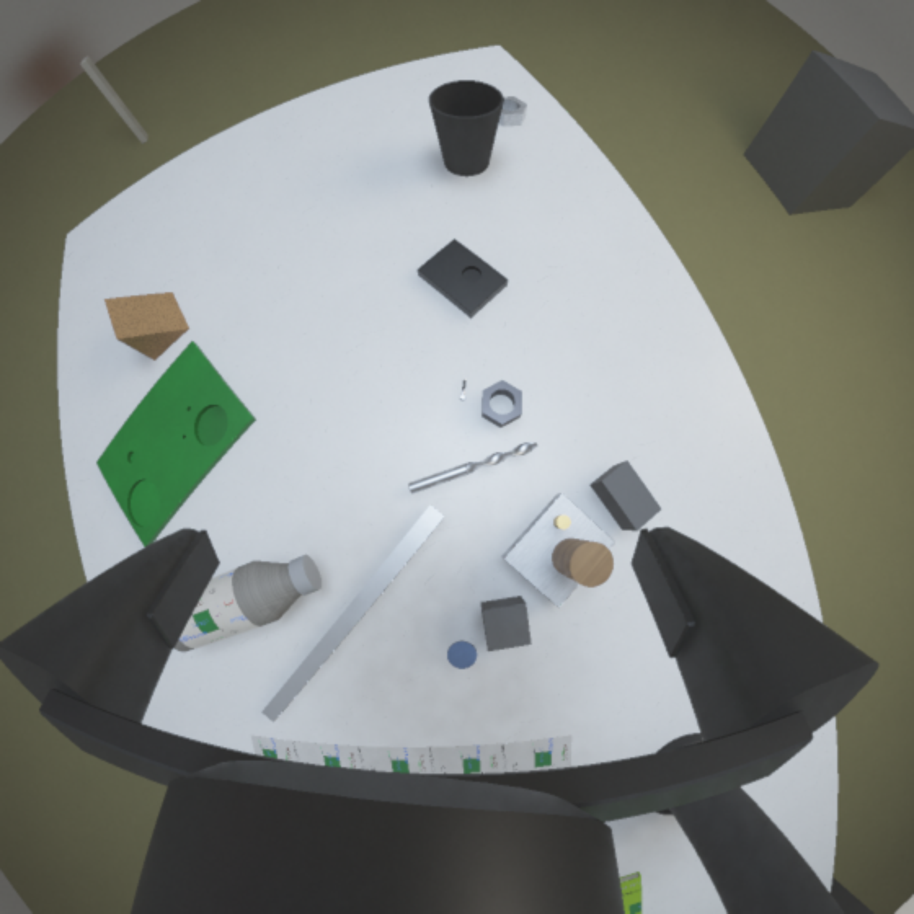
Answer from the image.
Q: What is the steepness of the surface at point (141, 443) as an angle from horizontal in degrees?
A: 1 deg
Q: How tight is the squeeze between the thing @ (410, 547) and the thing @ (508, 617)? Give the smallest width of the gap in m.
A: 0.066 meters
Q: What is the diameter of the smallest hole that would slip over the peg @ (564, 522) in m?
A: 0.011 meters
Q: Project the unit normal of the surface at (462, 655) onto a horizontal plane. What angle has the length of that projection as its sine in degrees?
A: 0 deg
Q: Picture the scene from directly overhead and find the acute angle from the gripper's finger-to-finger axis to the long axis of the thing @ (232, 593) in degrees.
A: 23 deg
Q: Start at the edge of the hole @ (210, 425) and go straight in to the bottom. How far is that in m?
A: 0.007 meters
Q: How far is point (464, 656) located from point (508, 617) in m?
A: 0.061 meters
